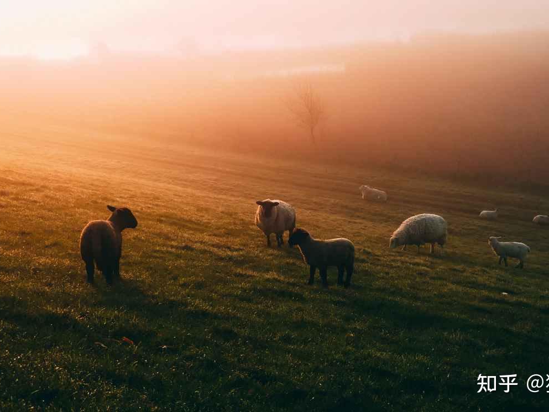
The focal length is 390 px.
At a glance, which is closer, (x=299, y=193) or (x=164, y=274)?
(x=164, y=274)

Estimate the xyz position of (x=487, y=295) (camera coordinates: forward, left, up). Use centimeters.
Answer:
(1455, -816, -343)

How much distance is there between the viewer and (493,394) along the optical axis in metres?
8.25

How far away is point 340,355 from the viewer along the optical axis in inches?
351

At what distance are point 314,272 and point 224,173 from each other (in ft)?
119

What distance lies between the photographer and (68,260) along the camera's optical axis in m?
12.6

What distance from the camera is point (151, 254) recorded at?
14679 mm

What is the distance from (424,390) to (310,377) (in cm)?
246

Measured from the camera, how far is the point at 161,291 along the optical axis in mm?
11252

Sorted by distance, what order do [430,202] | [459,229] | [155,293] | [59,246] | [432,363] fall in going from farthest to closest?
[430,202] → [459,229] → [59,246] → [155,293] → [432,363]

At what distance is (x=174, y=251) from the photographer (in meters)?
15.4

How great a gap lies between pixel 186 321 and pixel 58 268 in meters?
4.62

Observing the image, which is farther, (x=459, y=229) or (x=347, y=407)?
(x=459, y=229)

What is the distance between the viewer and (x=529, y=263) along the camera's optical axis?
22.4 metres

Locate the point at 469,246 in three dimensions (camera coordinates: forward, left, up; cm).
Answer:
(2563, -1307, -271)

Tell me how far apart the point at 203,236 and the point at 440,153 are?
2308 inches

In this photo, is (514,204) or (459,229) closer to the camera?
(459,229)

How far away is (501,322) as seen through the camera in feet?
39.2

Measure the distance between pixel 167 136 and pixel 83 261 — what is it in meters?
66.3

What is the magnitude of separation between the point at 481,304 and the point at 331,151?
5560cm

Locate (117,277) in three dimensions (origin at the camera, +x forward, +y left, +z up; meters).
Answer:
(11.56, 4.47, -2.05)

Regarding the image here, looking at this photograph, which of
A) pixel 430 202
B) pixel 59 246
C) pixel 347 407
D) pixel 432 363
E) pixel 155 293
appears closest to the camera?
pixel 347 407

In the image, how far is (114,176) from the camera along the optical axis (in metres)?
38.4
